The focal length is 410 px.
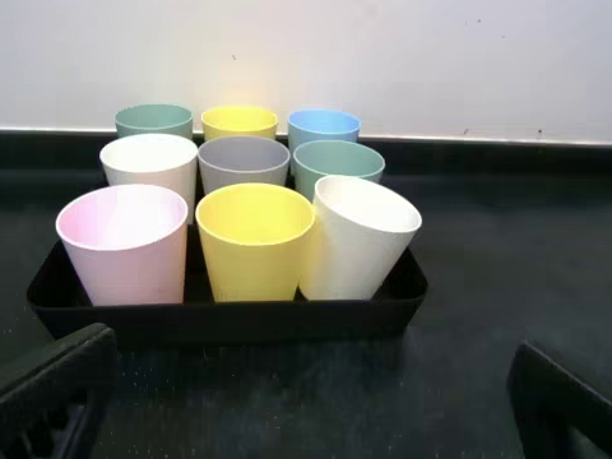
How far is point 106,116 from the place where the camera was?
446mm

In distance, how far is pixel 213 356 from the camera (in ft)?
0.884

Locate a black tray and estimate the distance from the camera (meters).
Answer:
[227, 316], 0.260 meters

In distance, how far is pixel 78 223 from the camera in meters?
0.248

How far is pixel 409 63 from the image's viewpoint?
0.455 m

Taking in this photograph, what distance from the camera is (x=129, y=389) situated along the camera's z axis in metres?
0.244

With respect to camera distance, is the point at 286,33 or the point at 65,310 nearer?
the point at 65,310

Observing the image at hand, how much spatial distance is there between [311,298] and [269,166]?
0.137 metres

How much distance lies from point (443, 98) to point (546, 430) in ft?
1.516

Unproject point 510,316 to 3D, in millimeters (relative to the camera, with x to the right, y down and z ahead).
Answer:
(159, 68, 326)

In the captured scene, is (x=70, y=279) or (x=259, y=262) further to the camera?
(x=70, y=279)

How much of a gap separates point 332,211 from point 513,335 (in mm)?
175

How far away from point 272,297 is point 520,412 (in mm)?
193

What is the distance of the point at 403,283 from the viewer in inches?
12.37

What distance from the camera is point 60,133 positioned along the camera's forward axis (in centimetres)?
45.3

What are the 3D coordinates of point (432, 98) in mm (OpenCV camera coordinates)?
(146, -151, 482)

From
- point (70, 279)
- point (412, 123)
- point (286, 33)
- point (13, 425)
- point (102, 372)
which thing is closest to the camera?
point (13, 425)

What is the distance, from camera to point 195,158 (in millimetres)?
328
